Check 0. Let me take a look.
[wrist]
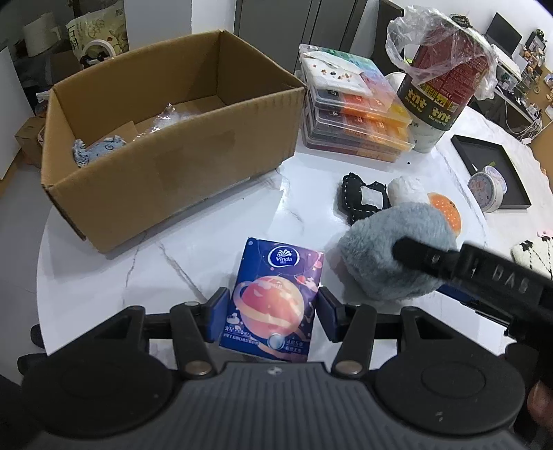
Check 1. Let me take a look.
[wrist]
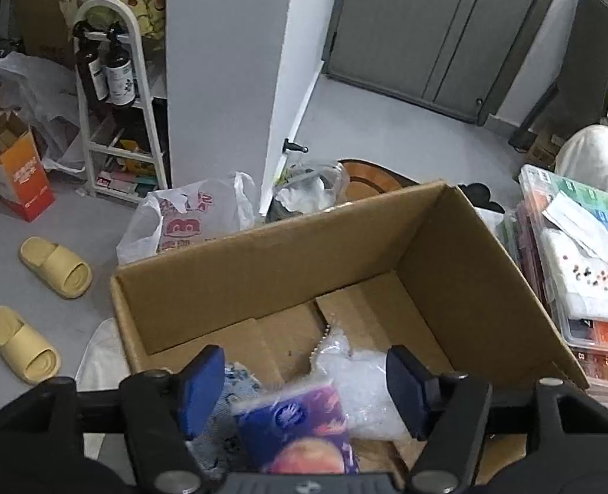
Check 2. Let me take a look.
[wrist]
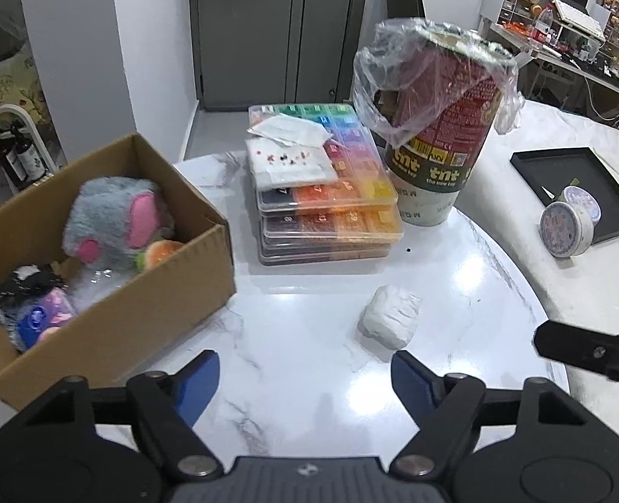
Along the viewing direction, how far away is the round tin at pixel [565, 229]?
72.0 centimetres
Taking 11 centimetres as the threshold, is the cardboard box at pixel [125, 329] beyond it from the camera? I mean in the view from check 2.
yes
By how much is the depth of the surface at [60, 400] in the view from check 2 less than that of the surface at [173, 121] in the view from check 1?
89.3 centimetres
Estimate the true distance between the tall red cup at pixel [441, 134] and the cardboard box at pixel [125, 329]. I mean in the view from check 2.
30.3 centimetres
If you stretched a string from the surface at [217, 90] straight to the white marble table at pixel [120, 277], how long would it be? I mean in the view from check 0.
25.2 centimetres
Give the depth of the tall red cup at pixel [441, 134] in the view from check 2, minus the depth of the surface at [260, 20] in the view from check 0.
-95.2 centimetres
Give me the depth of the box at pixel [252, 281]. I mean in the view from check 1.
24.0 centimetres
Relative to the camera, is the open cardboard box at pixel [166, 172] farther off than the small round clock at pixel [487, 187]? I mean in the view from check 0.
no
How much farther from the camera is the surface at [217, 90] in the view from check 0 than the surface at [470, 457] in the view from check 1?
22.8 centimetres
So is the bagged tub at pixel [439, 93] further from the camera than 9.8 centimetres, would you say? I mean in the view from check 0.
yes
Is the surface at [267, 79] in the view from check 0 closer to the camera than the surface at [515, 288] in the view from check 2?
yes
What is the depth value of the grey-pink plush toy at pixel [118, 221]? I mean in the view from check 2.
26.2 centimetres
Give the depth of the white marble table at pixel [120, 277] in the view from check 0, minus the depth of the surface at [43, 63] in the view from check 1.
-82.9 centimetres
